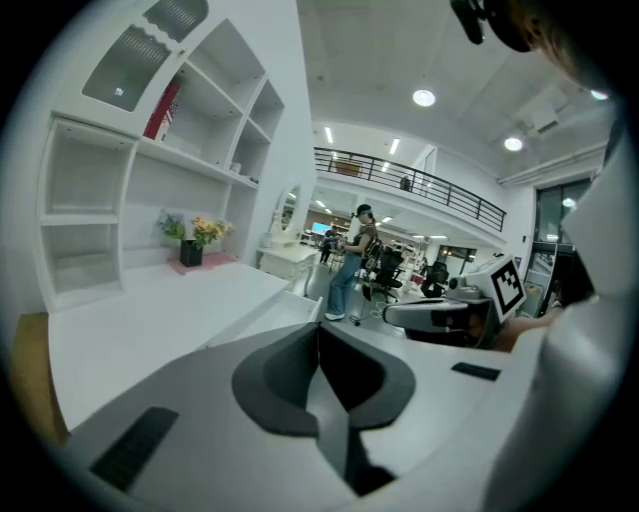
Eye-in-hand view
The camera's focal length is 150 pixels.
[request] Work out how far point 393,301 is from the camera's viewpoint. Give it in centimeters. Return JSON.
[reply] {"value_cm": 317.2}
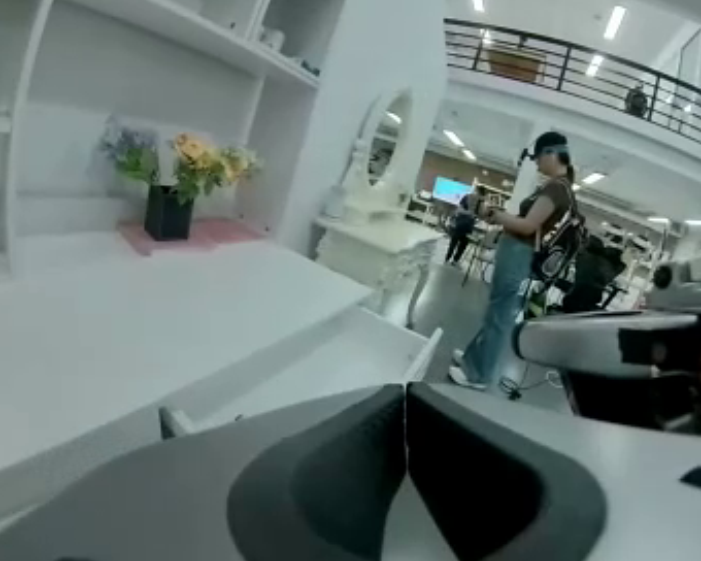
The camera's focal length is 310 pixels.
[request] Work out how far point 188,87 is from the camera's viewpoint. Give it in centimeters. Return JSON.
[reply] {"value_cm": 74.9}
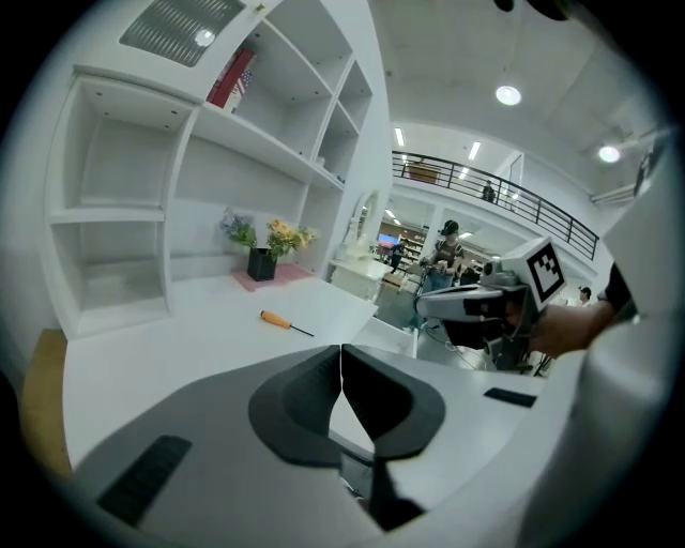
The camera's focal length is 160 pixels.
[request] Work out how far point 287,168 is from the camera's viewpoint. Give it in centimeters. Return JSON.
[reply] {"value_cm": 63.1}
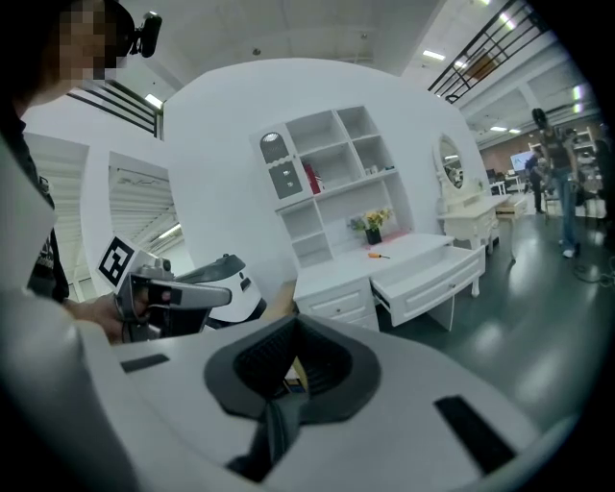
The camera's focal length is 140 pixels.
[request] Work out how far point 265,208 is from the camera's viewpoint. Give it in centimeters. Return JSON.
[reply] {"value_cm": 128.3}
